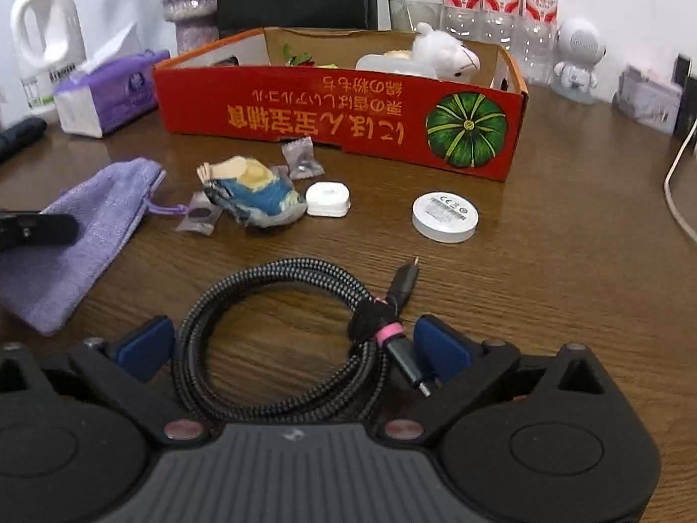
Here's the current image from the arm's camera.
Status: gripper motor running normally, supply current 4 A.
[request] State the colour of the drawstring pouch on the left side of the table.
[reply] Light purple
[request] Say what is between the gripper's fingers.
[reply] A coiled braided cable
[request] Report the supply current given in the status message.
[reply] 4 A
[request] From the camera's point of view, is the round white disc located at x=445, y=217 or the red cardboard box located at x=344, y=115 farther away?
[reply] The red cardboard box.
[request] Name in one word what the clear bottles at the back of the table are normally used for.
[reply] Drinking
